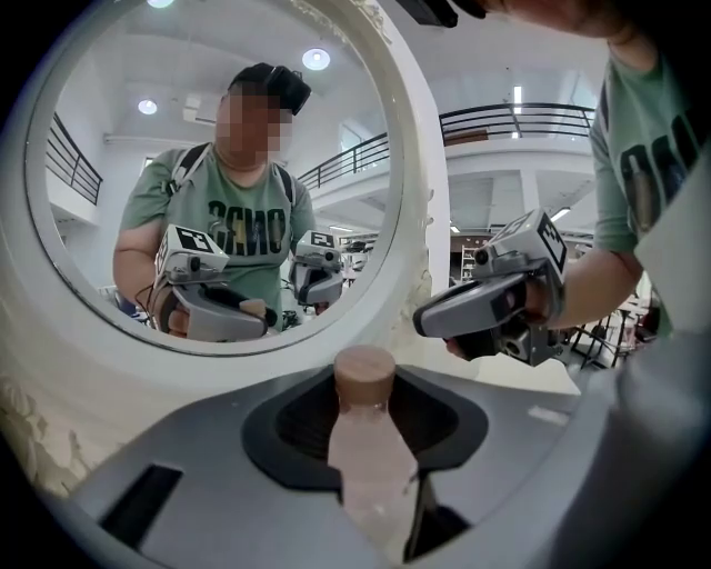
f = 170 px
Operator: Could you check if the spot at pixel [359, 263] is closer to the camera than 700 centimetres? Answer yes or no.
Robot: yes
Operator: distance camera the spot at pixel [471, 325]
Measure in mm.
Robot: 120 millimetres
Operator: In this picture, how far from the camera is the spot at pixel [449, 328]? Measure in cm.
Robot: 12.7 centimetres
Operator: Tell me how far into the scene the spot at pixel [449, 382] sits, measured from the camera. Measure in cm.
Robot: 6.5 centimetres
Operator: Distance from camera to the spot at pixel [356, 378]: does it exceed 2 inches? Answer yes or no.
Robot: yes
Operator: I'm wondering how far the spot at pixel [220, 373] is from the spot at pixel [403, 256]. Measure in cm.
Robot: 26.8 centimetres
